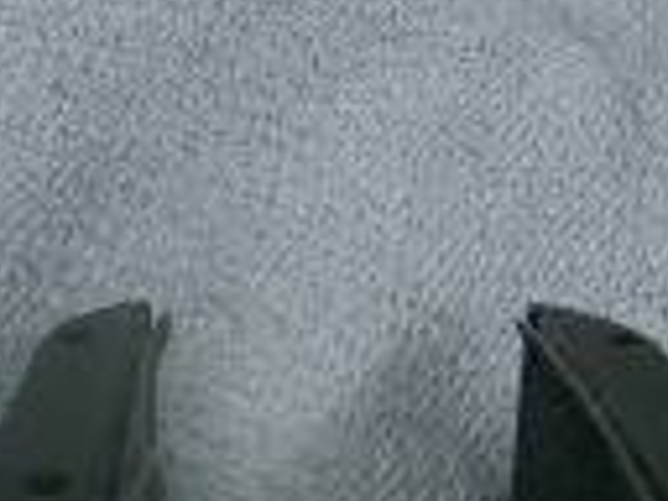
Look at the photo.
[request] How much farther off is the spot at pixel [195, 206] than the spot at pixel [534, 326]? Measure in inches.
[reply] 0.9
[request] Would you say the spot at pixel [435, 232] is behind the spot at pixel [75, 357], depth-wise, from the camera's view? Write 1 for yes and 0 for no.
[reply] 1
[request] depth from camera for the spot at pixel [634, 211]
Measure in inches.
[reply] 5.4
[request] Checking: how far is the spot at pixel [352, 112] from my camera right now? Measure in inches.
[reply] 5.4
[request] does the camera sit more than 10 in from the spot at pixel [331, 122]
Write 1 for yes and 0 for no.
[reply] 0
